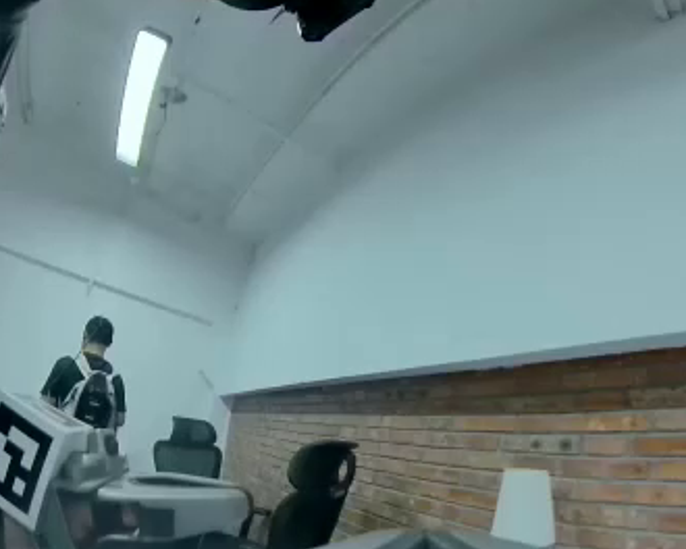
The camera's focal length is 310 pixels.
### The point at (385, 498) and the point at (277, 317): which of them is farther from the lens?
point at (277, 317)

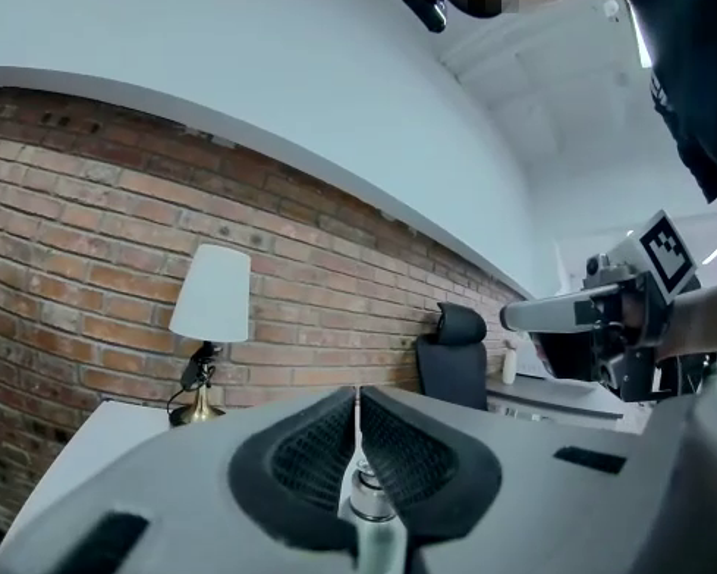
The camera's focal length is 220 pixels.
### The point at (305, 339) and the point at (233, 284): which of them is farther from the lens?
point at (305, 339)

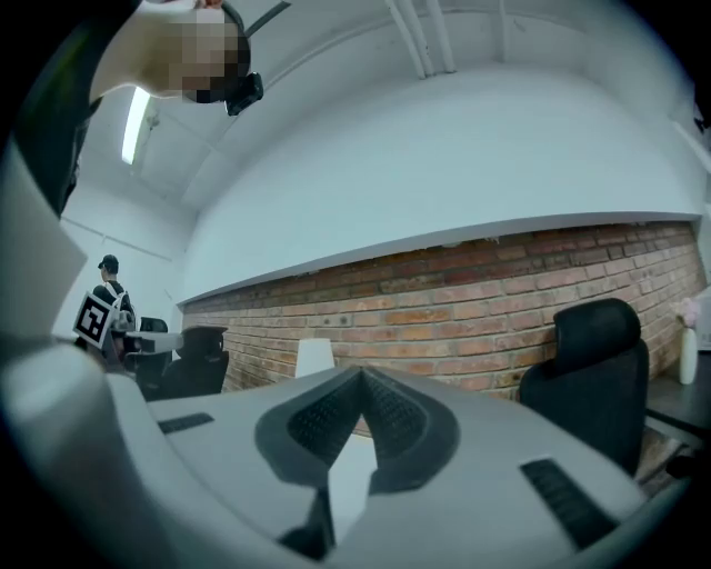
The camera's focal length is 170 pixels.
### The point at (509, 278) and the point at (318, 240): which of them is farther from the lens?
point at (318, 240)

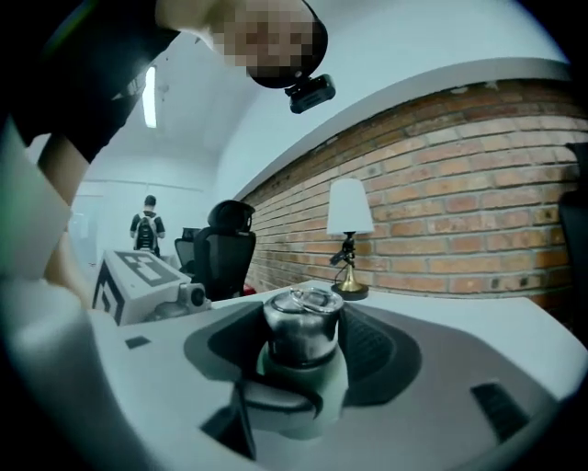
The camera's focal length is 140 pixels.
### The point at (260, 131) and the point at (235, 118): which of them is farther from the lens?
point at (235, 118)

